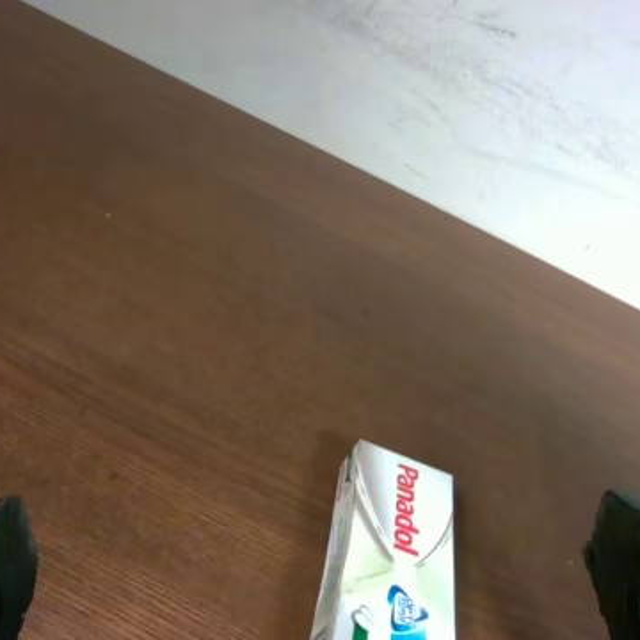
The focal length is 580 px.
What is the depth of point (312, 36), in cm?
55.5
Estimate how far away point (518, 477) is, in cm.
34.4
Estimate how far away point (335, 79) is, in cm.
56.9
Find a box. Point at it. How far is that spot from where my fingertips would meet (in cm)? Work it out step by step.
Where the fingertips would meet: at (312, 525), depth ≈ 9.5 cm
Box: at (384, 598), depth ≈ 22.3 cm
Forward = object depth − fingertip depth = 22.3 − 9.5 = 12.8 cm
Right of the fingertips ≈ 2.7 cm
Down from the fingertips ≈ 7.4 cm
Distance = √(forward² + right² + down²) = √(12.8² + 2.7² + 7.4²) = 15.0 cm
